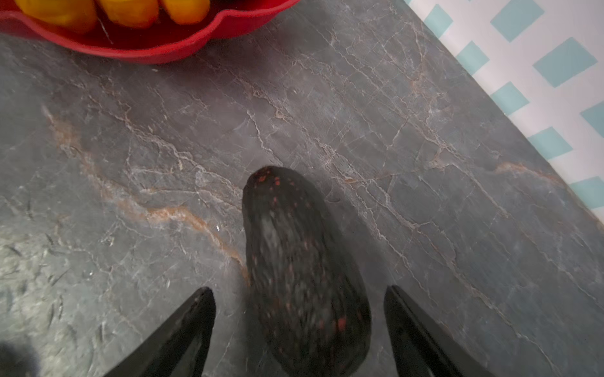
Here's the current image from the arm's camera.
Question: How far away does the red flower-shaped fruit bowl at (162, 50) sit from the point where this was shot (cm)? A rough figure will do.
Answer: Its depth is about 10 centimeters.

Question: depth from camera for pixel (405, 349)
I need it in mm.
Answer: Around 85 millimeters.

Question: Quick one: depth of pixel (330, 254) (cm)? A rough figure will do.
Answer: It's 9 centimeters away.

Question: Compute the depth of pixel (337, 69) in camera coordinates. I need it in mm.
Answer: About 187 millimeters from the camera.

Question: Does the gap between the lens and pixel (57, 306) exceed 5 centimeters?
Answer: yes

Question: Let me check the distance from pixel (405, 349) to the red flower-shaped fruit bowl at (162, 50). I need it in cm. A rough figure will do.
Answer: I get 16 centimeters.

